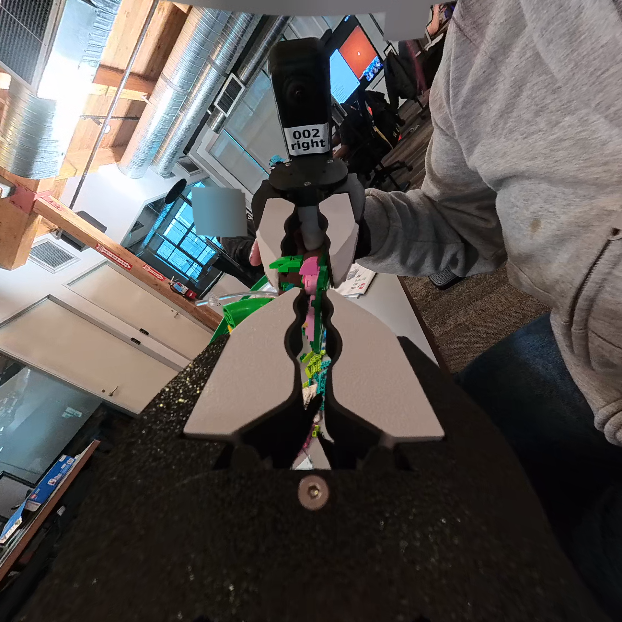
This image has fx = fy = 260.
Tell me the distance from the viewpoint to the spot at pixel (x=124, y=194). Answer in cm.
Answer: The spot at pixel (x=124, y=194) sits about 427.7 centimetres away.
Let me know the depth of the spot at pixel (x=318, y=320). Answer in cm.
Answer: It's 13.4 centimetres away.
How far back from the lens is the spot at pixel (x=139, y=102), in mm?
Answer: That's 4358 millimetres.
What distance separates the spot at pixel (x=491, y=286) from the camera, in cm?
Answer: The depth is 122.8 centimetres.
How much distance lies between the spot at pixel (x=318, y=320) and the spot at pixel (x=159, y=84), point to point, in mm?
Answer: I get 5251 millimetres.
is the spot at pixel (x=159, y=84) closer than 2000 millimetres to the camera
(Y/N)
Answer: N
